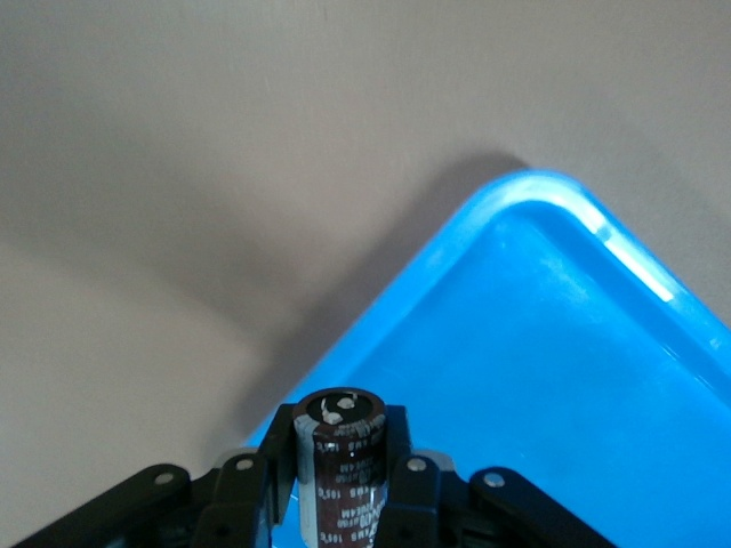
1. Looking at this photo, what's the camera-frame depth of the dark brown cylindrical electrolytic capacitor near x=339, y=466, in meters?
0.133 meters
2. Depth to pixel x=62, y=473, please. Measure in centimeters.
27.1 centimeters
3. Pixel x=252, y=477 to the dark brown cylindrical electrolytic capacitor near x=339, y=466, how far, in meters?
0.030 meters
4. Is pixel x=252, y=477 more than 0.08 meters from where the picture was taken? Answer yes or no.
Yes
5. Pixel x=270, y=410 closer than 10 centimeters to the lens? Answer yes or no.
No
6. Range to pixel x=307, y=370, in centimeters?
24.9 centimeters
